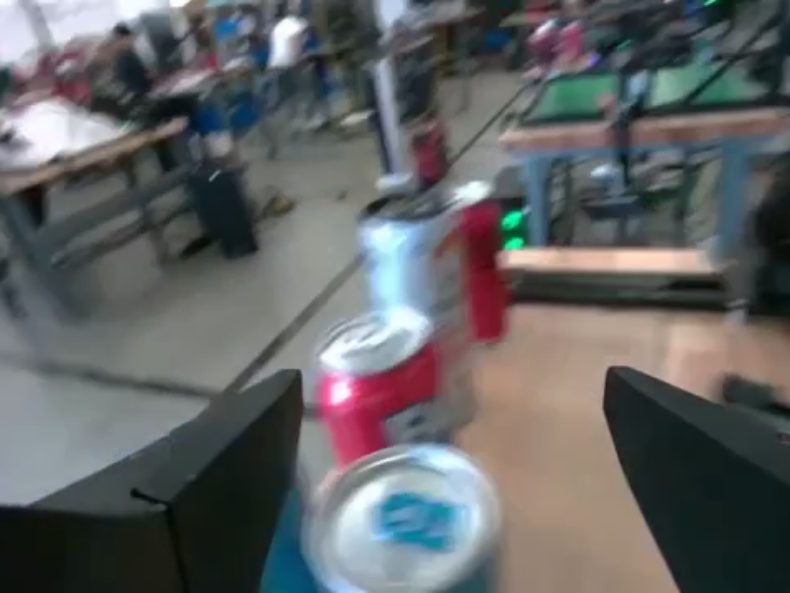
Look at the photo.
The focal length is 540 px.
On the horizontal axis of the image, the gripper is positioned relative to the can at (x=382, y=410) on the right.
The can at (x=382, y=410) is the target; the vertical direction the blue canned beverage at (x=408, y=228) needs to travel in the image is down.
